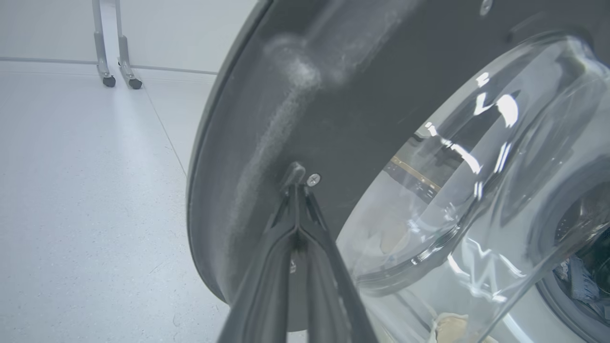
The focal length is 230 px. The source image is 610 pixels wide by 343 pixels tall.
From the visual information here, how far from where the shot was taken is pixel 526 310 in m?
0.378

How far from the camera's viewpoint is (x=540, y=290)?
36.2 cm

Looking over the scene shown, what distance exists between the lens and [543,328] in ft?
1.182

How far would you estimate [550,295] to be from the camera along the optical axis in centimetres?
35.0

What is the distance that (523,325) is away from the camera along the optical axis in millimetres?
383

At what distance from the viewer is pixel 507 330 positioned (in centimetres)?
39.3

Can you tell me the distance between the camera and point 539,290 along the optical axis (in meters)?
0.362

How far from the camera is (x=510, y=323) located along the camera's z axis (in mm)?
394
